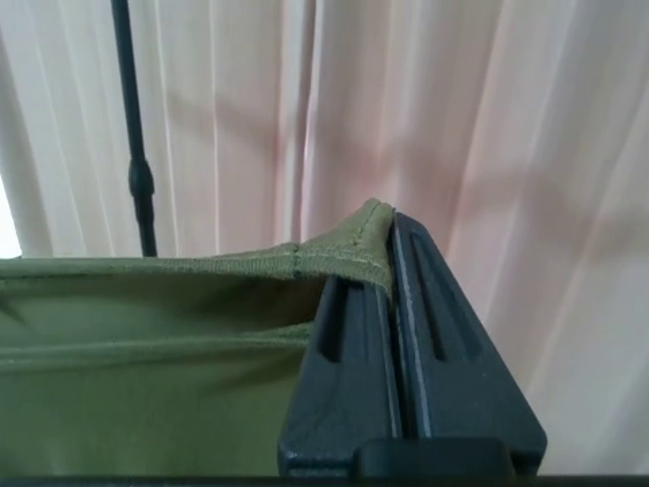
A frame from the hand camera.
Q1. Depth to point (127, 233), please.
[a] 1.008 metres
[b] 2.079 metres
[c] 0.489 metres
A1. a

Q2. quick check: point (73, 72) or point (245, 62) closer to cam?
[a] point (245, 62)
[b] point (73, 72)
A2. a

Q3. Depth estimate for point (448, 237), please.
[a] 1.403 metres
[b] 0.657 metres
A3. b

Q4. Straight-line distance, point (127, 233) to point (245, 62)?
[a] 0.536 metres
[b] 1.177 metres
A4. a

Q5. How far into the scene is point (107, 42), counting from the camera?
[a] 0.760 metres
[b] 0.368 metres
[c] 1.567 metres
A5. a

Q6. Range to point (330, 99)?
[a] 1.818 metres
[b] 0.904 metres
[c] 1.282 metres
[d] 0.638 metres
A6. d

